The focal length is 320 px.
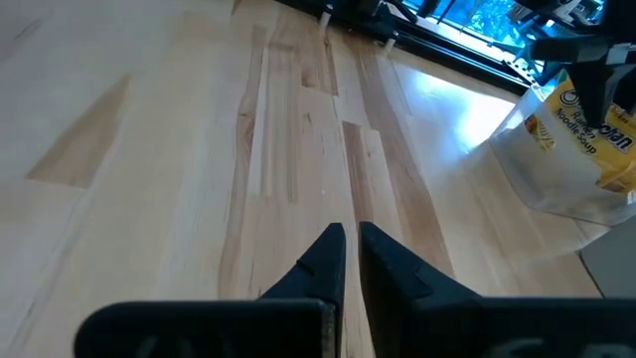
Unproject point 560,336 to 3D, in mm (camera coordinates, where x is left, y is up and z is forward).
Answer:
(-27, -17, 36)

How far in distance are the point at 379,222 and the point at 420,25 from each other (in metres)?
0.43

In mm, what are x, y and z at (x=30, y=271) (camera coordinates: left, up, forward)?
(144, -45, 156)

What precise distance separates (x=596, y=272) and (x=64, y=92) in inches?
19.90

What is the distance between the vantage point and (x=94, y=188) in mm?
193

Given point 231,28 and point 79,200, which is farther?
point 231,28

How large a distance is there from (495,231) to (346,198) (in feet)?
0.54

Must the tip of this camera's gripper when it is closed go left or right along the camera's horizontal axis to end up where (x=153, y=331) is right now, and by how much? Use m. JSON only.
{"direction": "left", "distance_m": 0.029}

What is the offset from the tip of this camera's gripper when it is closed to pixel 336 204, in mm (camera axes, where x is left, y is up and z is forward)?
(0, -1, 152)

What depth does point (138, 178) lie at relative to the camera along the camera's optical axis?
20.8 cm

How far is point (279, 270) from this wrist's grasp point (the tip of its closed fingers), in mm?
113

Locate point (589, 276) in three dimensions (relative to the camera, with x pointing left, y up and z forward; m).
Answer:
(-0.281, -0.101, 0.337)

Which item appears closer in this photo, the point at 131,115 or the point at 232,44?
the point at 131,115

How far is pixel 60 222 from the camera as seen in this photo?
0.17 meters

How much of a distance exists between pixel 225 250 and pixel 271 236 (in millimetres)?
33

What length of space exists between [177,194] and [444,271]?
8.36 inches

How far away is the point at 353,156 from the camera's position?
30.6 cm

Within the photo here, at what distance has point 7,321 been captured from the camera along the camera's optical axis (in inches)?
5.63

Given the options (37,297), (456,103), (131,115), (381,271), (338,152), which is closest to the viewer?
(381,271)

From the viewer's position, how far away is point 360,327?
0.674 ft

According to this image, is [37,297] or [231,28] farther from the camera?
[231,28]

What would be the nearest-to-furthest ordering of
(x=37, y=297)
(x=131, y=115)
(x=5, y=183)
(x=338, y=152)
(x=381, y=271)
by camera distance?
1. (x=381, y=271)
2. (x=37, y=297)
3. (x=5, y=183)
4. (x=131, y=115)
5. (x=338, y=152)

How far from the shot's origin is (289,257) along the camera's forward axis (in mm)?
216

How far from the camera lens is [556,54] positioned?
288mm

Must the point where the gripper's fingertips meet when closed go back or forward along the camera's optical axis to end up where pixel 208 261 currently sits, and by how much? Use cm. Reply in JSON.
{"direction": "forward", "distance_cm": 8.4}

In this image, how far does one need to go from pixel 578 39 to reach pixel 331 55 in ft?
0.83

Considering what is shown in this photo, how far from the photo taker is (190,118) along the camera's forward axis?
0.26 meters
